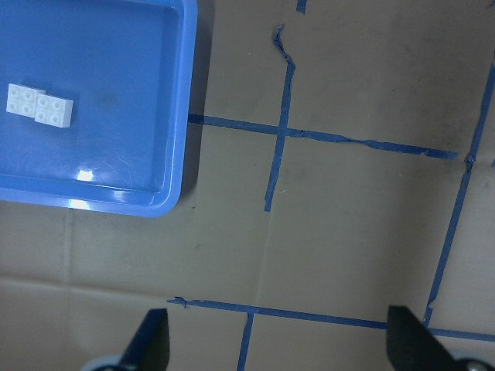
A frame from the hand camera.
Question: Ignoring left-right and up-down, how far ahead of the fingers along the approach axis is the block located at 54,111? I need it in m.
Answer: About 0.262 m.

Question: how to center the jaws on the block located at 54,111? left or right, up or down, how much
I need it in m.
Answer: 0.234 m left, then 0.114 m up.

